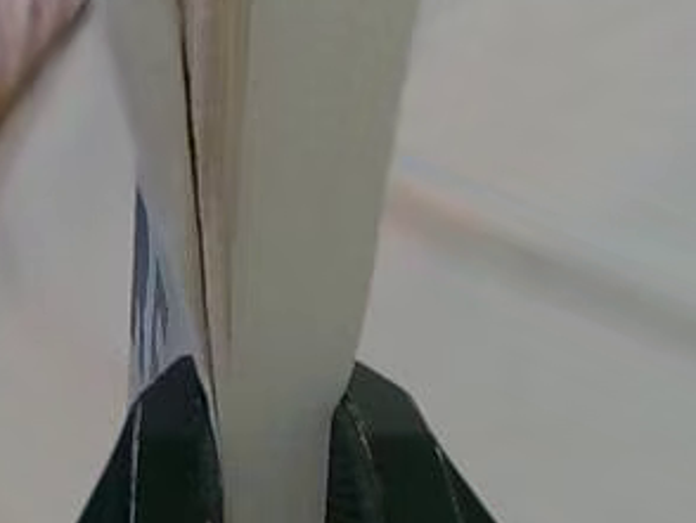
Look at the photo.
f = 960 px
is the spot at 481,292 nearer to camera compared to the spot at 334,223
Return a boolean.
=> false
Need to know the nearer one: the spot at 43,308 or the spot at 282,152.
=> spot at 282,152
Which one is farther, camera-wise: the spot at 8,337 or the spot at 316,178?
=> spot at 8,337
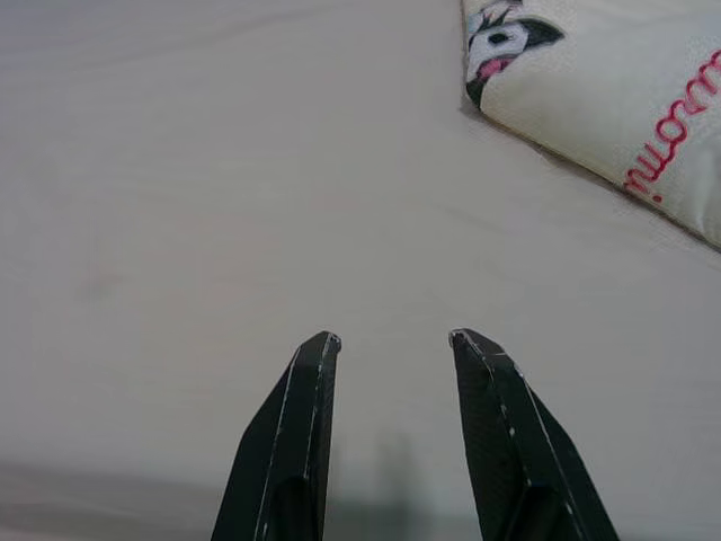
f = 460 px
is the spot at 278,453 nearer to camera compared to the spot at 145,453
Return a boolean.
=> true
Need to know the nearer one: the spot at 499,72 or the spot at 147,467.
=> spot at 147,467
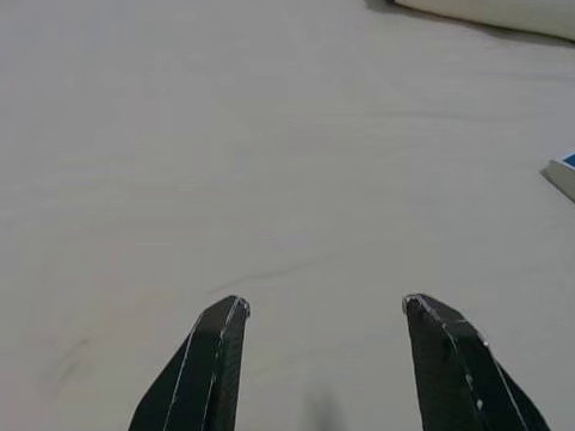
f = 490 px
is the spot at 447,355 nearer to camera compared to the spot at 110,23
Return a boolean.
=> true
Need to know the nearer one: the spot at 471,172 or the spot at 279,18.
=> spot at 471,172
